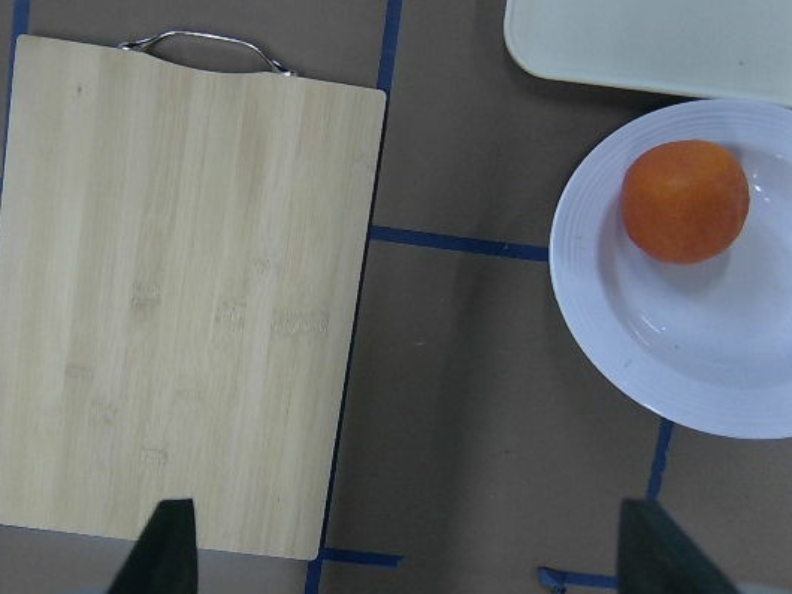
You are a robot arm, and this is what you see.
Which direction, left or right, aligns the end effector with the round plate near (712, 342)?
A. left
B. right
B
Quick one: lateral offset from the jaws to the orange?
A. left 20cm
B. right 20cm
B
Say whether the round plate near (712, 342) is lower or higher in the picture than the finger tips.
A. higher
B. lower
A
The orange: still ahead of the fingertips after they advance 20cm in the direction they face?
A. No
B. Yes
B
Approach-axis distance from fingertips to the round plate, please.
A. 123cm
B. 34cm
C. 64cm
B
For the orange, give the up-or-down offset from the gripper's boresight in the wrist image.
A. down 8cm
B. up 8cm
B
